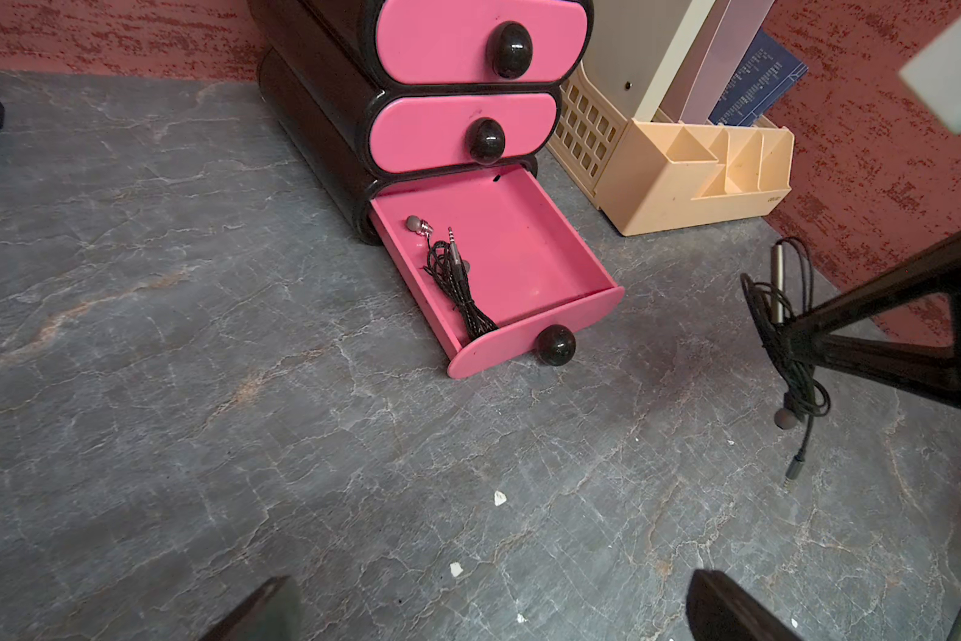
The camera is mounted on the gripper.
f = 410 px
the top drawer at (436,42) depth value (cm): 25
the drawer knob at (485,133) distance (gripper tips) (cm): 30
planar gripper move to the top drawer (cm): 4 to the left; 14 up
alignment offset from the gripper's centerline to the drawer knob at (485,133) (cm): 1 to the left; 9 up
